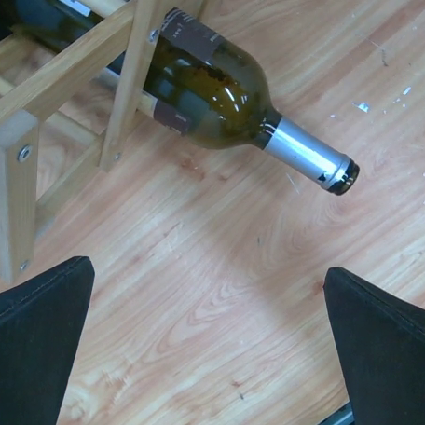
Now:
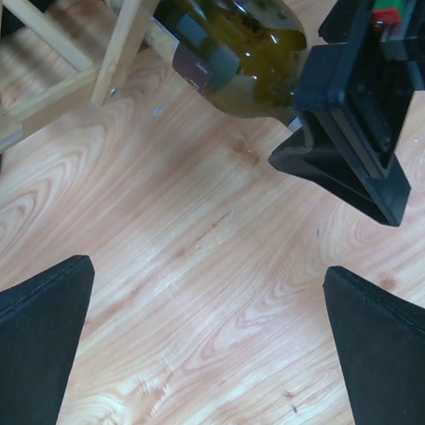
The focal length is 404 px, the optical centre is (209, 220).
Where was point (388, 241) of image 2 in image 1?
[321, 248]
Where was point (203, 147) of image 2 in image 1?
[154, 165]
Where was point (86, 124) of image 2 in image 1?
[48, 144]
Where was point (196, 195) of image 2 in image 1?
[148, 207]
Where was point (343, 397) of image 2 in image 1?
[284, 386]
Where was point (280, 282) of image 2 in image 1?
[225, 285]
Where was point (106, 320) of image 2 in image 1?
hidden
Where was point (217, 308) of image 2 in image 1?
[170, 308]
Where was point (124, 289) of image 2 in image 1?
hidden
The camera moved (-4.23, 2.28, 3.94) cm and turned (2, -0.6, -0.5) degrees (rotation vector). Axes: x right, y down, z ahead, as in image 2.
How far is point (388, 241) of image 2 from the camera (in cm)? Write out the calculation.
Same point in image 1: (321, 248)
Lens distortion: small
Corrected for the turn = (321, 248) rotated by (-2, 0.6, 0.5) degrees = (326, 263)
Parallax in x = 326 - 388 = -62 px
Pixels from centre = 326 - 209 = 117 px
Depth = (focal length · move right - pixels from centre · move ahead) / parallax = (404 · (-4.23) - 117 · 3.94) / (-62) = (-1708.92 - 460.98) / (-62) = -2169.9 / (-62) = 35.0 cm
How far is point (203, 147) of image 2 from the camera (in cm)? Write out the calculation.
Same point in image 1: (154, 165)
Lens distortion: small
Corrected for the turn = (154, 165) rotated by (-2, 0.6, 0.5) degrees = (159, 179)
Parallax in x = 159 - 203 = -44 px
Pixels from centre = 159 - 209 = -50 px
Depth = (focal length · move right - pixels from centre · move ahead) / parallax = (404 · (-4.23) - (-50) · 3.94) / (-44) = (-1708.92 - (-197)) / (-44) = -1511.92 / (-44) = 34.4 cm
